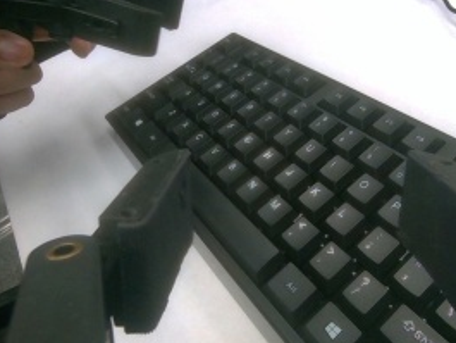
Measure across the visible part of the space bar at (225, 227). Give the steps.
Real size ≈ 1.7 cm
Edges: (216, 237), (240, 213)
Apparent size = √((240 − 216)² + (237 − 213)²) = 34 px
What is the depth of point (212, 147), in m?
0.22
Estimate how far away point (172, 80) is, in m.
0.28
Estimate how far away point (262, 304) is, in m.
0.16
